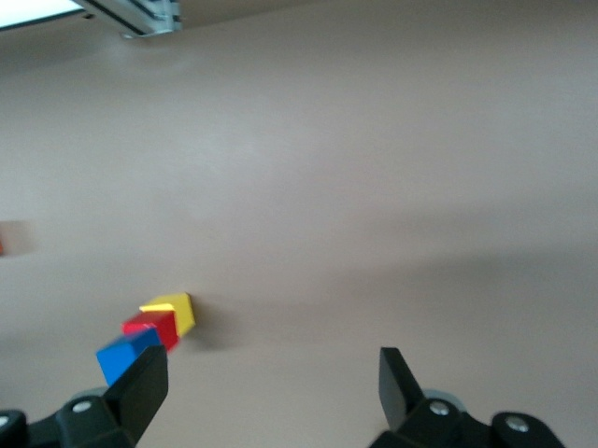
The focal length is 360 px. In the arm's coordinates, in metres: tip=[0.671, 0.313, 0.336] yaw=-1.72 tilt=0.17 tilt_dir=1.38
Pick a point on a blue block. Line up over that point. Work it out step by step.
Blue block: pixel (115, 358)
Where the gripper would land: (331, 242)
Offset right in the picture ≈ -0.227 m
Offset up in the picture ≈ -0.110 m
Picture right, in the arm's axes = (cos(yaw), sin(yaw)) = (cos(-1.72), sin(-1.72)) = (-0.149, -0.989)
Picture up, in the arm's axes = (-sin(yaw), cos(yaw)) = (0.989, -0.149)
Move = offset right * picture right + offset up * picture up = -0.227 * (-0.149, -0.989) + (-0.110) * (0.989, -0.149) = (-0.075, 0.241) m
New position = tip + move = (0.671, 0.313) + (-0.075, 0.241) = (0.596, 0.554) m
Distance to move = sqrt((-0.075)^2 + 0.241^2) = 0.252 m
Lined up before moving (within 0.02 m)? 0.252 >= 0.02, so no
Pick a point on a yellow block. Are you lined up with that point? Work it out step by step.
Yellow block: pixel (173, 302)
Where the gripper would land: (331, 242)
Offset right in the picture ≈ -0.215 m
Offset up in the picture ≈ -0.081 m
Picture right, in the arm's axes = (cos(yaw), sin(yaw)) = (cos(-1.72), sin(-1.72)) = (-0.149, -0.989)
Picture up, in the arm's axes = (-sin(yaw), cos(yaw)) = (0.989, -0.149)
Move = offset right * picture right + offset up * picture up = -0.215 * (-0.149, -0.989) + (-0.081) * (0.989, -0.149) = (-0.048, 0.225) m
New position = tip + move = (0.671, 0.313) + (-0.048, 0.225) = (0.623, 0.538) m
Distance to move = sqrt((-0.048)^2 + 0.225^2) = 0.230 m
Lined up (within 0.02 m)? 0.230 >= 0.02, so no
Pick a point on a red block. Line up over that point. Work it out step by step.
Red block: pixel (161, 321)
Where the gripper would land: (331, 242)
Offset right in the picture ≈ -0.207 m
Offset up in the picture ≈ -0.090 m
Picture right, in the arm's axes = (cos(yaw), sin(yaw)) = (cos(-1.72), sin(-1.72)) = (-0.149, -0.989)
Picture up, in the arm's axes = (-sin(yaw), cos(yaw)) = (0.989, -0.149)
Move = offset right * picture right + offset up * picture up = -0.207 * (-0.149, -0.989) + (-0.090) * (0.989, -0.149) = (-0.058, 0.218) m
New position = tip + move = (0.671, 0.313) + (-0.058, 0.218) = (0.613, 0.531) m
Distance to move = sqrt((-0.058)^2 + 0.218^2) = 0.226 m
Lined up before moving (within 0.02 m)? 0.226 >= 0.02, so no
